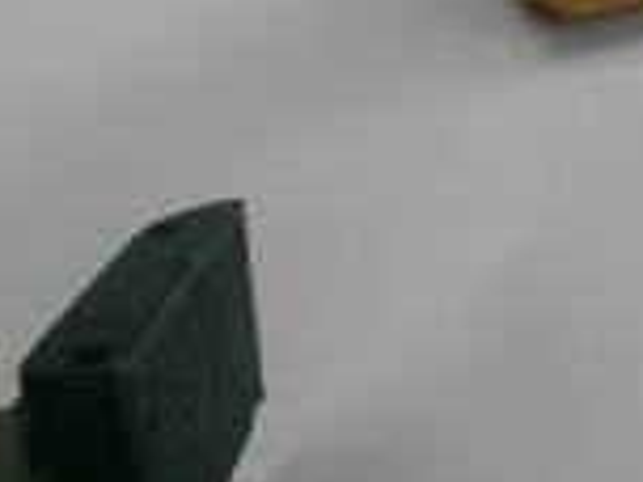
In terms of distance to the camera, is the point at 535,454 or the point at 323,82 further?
the point at 323,82

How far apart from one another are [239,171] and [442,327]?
0.047m

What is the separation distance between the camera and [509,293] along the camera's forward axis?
15.2 centimetres

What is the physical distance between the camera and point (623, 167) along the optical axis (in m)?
0.171

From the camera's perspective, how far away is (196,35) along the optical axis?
0.613ft

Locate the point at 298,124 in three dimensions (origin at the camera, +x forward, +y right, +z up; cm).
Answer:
(17.4, -0.4, 2.1)

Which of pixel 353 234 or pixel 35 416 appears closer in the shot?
pixel 35 416

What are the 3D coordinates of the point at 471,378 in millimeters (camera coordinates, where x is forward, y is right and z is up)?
(142, 24, -22)

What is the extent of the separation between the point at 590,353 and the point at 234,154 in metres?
0.072

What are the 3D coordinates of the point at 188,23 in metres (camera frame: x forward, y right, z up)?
(0.189, -0.025, 0.043)

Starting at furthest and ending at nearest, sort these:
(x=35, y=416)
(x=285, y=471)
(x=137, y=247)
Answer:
(x=285, y=471) > (x=137, y=247) > (x=35, y=416)

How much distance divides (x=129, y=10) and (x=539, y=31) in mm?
83

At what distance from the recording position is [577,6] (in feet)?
0.600

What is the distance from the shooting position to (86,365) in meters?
0.075

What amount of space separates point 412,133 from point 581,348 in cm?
5.3

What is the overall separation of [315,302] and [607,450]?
52mm

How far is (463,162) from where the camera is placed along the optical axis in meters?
0.170

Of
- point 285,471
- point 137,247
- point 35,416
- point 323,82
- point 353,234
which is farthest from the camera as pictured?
point 323,82

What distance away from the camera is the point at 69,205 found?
0.161 m

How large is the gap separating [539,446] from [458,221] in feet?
0.144

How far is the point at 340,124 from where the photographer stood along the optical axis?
0.571ft

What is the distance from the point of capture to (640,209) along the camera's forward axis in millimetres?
165
